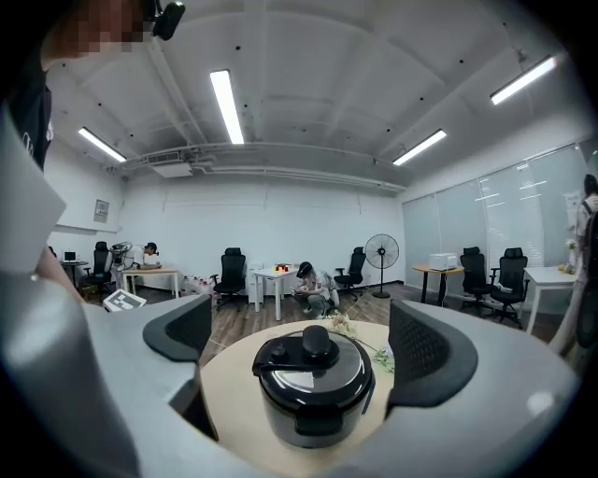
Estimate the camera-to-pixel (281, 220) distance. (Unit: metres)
3.46 m.
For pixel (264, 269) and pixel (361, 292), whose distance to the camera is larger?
Pixel (361, 292).
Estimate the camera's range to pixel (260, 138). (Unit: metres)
3.13 m.
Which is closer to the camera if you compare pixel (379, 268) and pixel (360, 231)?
Pixel (379, 268).
